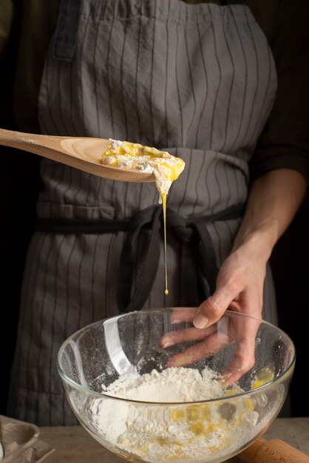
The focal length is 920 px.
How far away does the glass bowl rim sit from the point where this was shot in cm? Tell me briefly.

85.2cm from the camera.

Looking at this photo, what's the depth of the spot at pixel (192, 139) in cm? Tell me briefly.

Looks like 122.0cm.

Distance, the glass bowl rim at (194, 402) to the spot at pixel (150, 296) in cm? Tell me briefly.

Best guess: 36.7cm.

